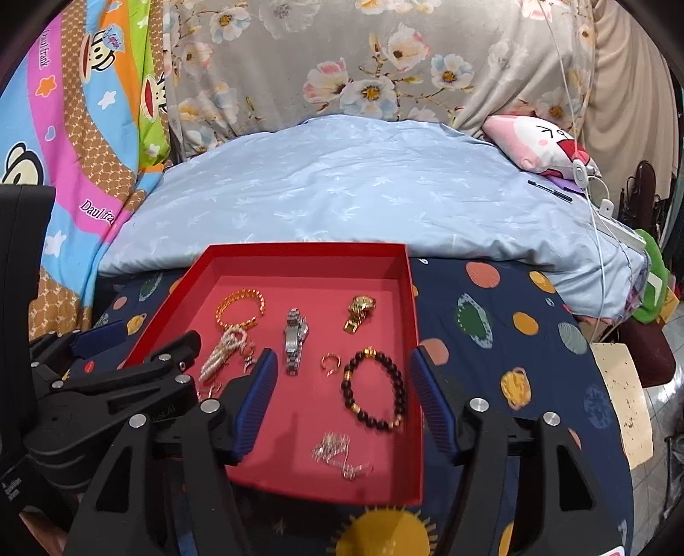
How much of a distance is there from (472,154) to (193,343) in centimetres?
88.4

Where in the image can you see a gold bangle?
[240, 309]

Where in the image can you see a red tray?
[409,309]

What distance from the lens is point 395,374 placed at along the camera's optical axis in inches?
8.11

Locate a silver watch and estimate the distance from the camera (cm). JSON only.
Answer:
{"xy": [295, 337], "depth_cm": 23.3}

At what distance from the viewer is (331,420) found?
18.6cm

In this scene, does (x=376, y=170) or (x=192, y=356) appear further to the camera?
(x=376, y=170)

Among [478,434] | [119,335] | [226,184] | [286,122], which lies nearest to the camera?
[478,434]

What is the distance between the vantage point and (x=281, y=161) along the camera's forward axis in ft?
2.050

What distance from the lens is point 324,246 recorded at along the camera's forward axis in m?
0.288

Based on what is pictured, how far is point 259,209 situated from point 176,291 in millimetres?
208

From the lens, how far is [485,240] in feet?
1.021

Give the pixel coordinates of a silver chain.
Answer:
[223,351]

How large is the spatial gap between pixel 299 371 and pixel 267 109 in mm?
1028

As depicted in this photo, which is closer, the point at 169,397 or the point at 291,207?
the point at 169,397

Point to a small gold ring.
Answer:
(331, 363)

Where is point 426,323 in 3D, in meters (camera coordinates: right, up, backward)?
(0.082, -0.035, -0.253)

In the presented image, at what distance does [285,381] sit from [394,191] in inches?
14.15

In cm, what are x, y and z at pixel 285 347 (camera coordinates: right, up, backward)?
(-5.1, -5.2, -22.5)

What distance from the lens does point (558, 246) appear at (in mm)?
307

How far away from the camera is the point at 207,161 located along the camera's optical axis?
0.723m

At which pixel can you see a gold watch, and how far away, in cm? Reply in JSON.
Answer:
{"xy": [360, 312], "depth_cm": 24.9}

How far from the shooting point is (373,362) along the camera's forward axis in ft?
0.730
